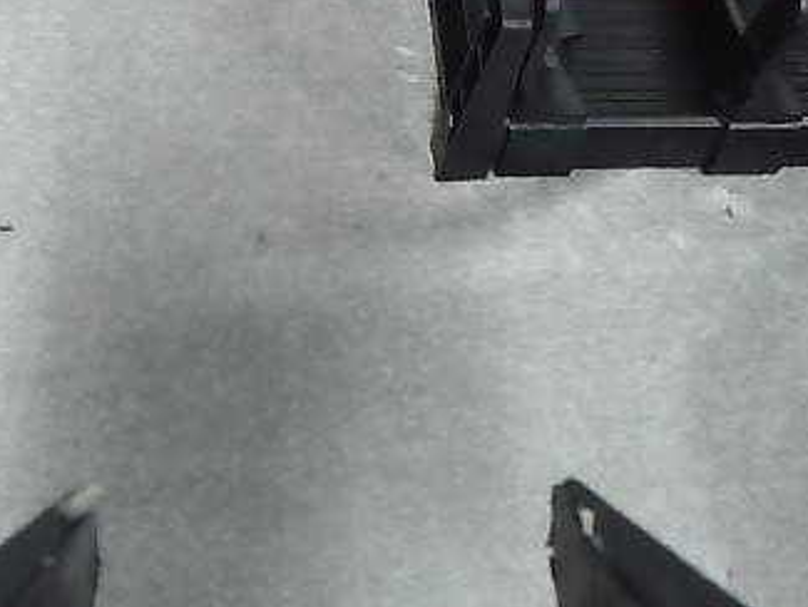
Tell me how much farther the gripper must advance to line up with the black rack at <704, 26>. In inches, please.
approximately 10.5 in
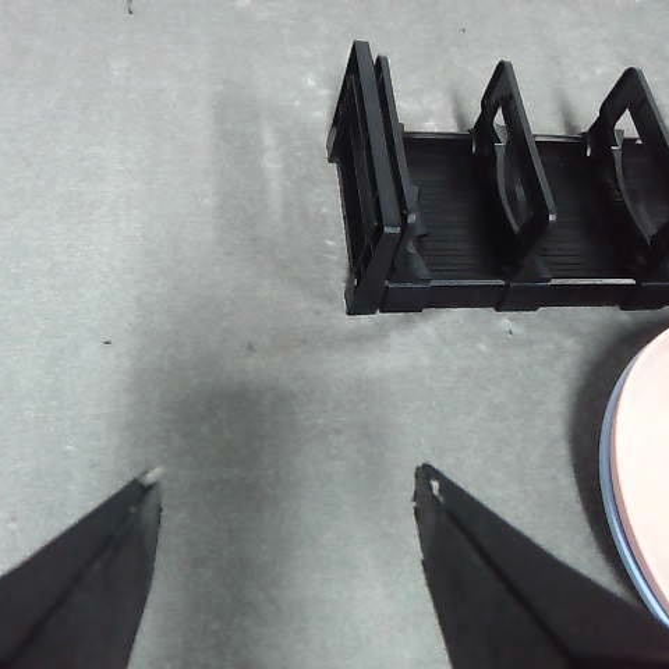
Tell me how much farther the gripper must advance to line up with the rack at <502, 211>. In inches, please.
approximately 10.2 in
